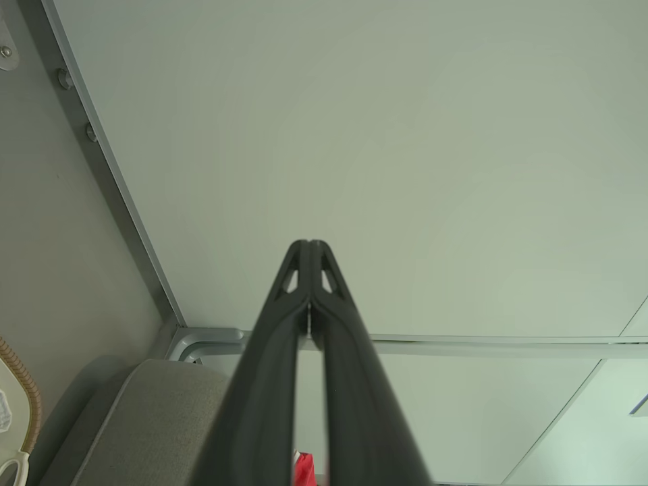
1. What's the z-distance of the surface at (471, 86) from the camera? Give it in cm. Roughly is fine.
Roughly 51 centimeters.
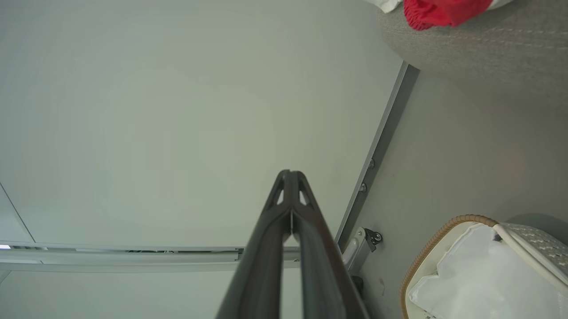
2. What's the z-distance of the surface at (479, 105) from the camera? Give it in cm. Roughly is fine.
Roughly 46 centimeters.
